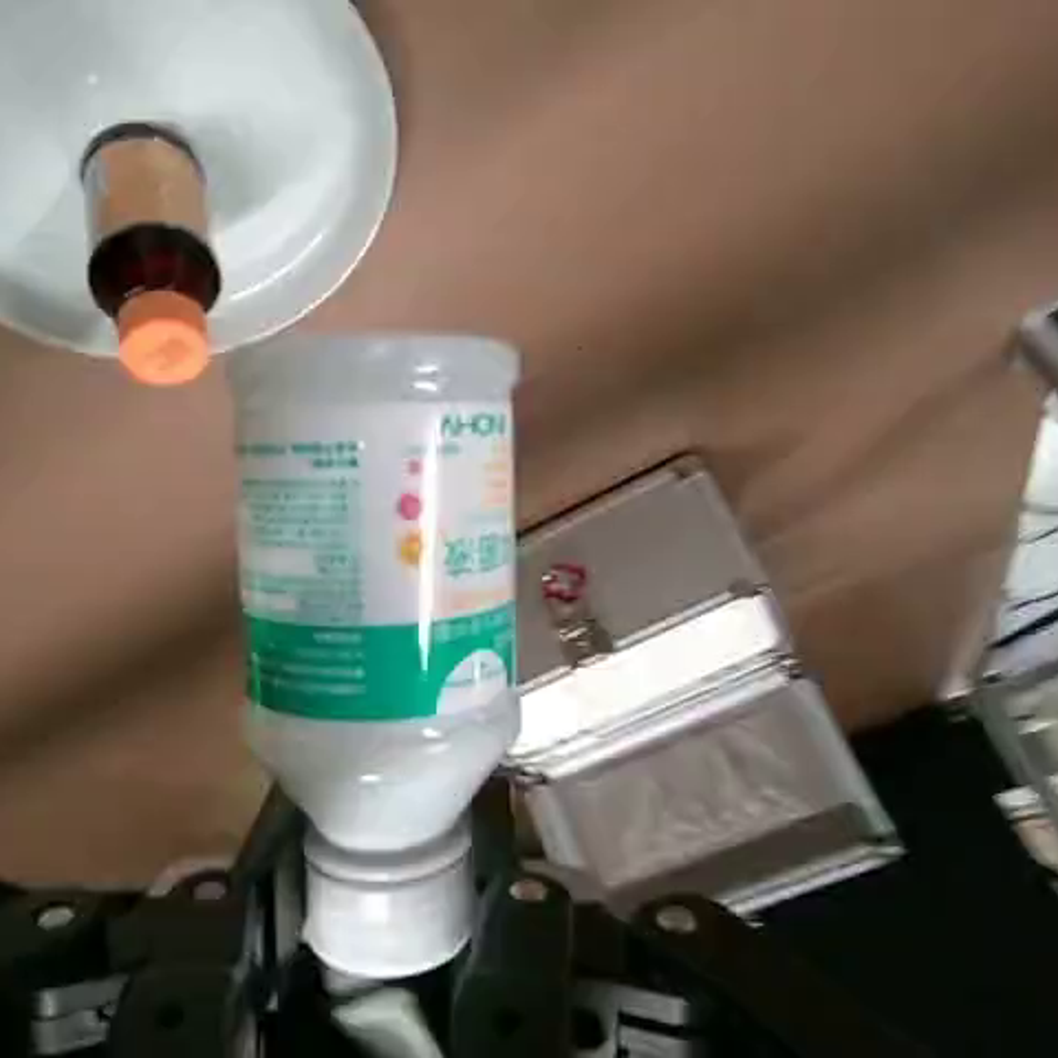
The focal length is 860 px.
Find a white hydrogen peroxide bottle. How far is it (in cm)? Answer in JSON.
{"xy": [375, 441], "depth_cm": 11.7}
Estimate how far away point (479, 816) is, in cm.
13.3
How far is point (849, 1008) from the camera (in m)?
0.09
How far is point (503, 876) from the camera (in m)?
0.11
